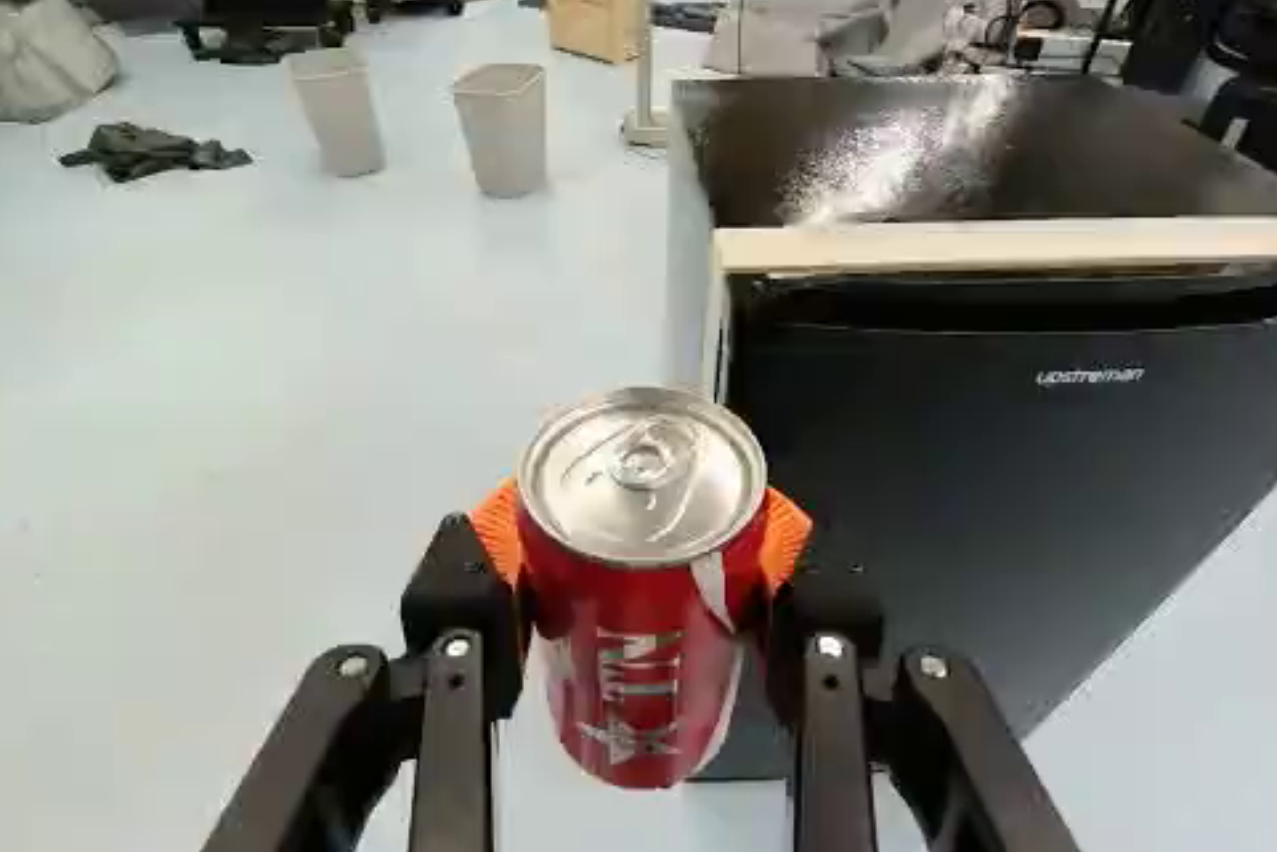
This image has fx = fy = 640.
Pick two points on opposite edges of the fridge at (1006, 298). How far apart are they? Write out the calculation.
Physical size ≈ 58.1 cm
Edge pixels: (778, 80), (1241, 522)
Size in the image = √((1241 - 778)² + (522 - 80)²) = 640 px
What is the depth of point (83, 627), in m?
1.036
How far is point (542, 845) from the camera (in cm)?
82.2
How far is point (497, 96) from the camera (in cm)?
201.3
